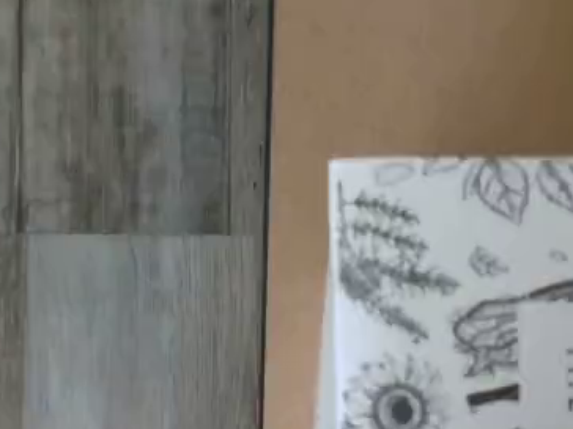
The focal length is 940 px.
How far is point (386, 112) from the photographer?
1.054 feet

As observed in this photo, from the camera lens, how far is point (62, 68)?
399mm

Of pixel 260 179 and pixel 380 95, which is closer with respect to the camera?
pixel 380 95

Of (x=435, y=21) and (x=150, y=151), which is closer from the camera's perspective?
(x=435, y=21)

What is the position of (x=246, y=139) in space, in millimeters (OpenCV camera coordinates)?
(-17, -31, 395)

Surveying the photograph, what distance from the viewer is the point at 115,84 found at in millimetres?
399

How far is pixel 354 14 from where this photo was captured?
327 mm

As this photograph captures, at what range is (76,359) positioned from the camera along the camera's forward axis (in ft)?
1.24

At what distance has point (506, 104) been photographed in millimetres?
321

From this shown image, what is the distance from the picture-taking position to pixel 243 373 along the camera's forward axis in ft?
1.25

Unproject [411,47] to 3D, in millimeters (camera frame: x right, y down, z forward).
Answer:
(42, -56, 325)

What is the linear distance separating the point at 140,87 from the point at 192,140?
0.03 m

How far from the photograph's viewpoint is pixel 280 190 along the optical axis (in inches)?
12.56

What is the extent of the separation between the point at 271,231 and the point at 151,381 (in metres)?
0.10

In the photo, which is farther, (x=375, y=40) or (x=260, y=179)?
(x=260, y=179)

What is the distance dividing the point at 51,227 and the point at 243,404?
0.11 metres

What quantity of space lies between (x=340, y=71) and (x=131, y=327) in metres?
0.14

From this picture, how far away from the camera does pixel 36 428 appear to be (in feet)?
1.23

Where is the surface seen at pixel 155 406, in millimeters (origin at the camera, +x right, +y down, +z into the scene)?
(-53, 77, 377)

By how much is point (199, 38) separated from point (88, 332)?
0.428ft

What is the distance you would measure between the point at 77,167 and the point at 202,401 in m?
0.11
